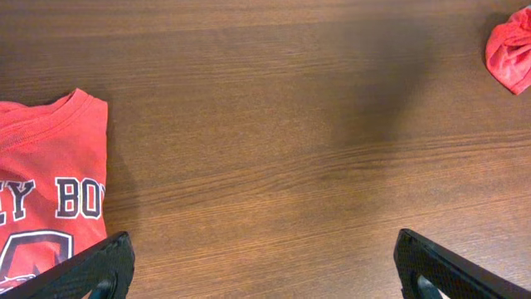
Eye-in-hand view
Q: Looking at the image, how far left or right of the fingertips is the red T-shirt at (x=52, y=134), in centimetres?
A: Left: 23.8 centimetres.
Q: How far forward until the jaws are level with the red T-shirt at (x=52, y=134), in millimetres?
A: 203 millimetres.
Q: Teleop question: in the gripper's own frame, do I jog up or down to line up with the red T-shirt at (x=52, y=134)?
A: Down.
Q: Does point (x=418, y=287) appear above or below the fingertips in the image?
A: Below.
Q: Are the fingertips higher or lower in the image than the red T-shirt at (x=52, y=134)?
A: Lower.
